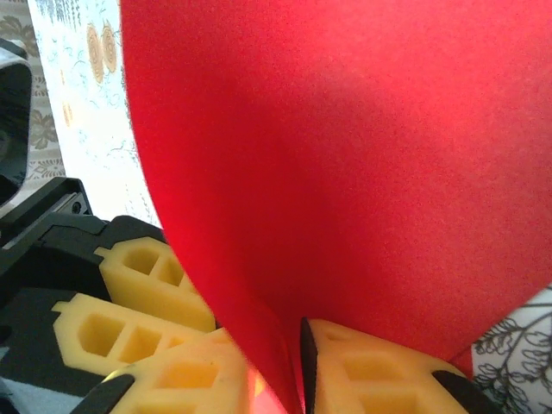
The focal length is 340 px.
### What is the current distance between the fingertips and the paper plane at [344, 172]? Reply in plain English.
Something like 4.9 centimeters.

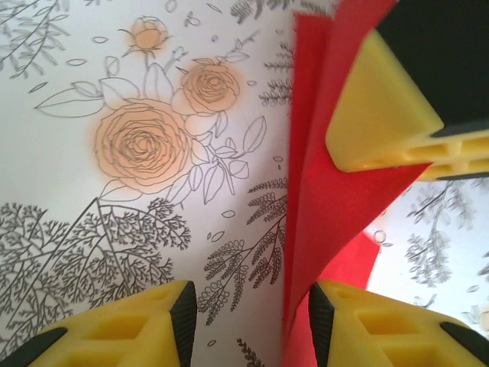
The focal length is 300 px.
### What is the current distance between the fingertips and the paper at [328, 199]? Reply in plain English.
Something like 4.1 centimeters.

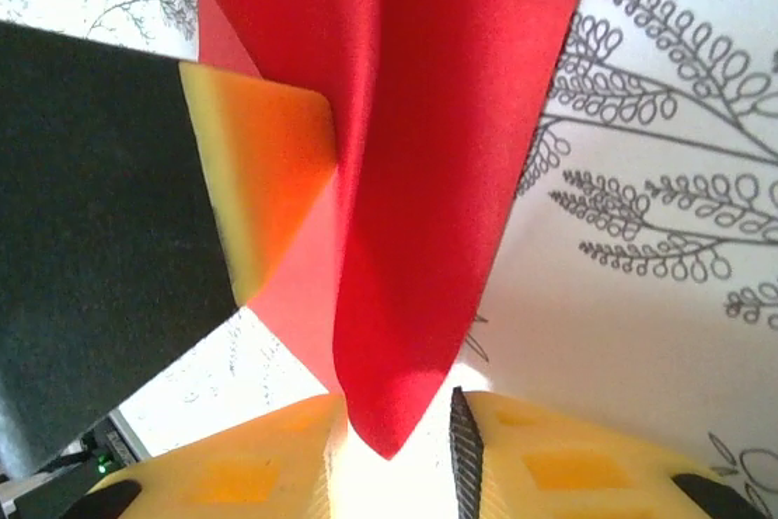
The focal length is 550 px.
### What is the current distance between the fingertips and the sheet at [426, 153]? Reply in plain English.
Something like 4.5 centimeters.

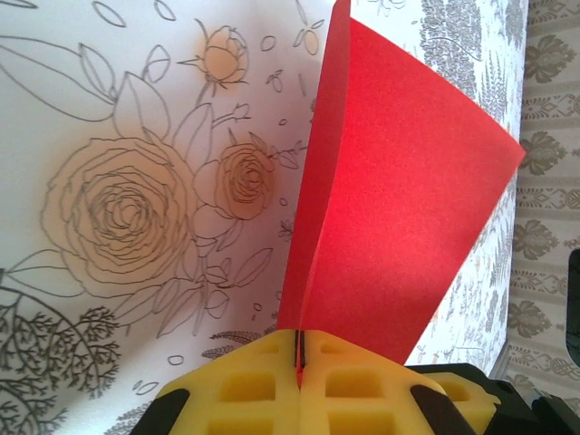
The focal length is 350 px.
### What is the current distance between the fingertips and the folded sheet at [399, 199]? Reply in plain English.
Something like 5.6 centimeters.

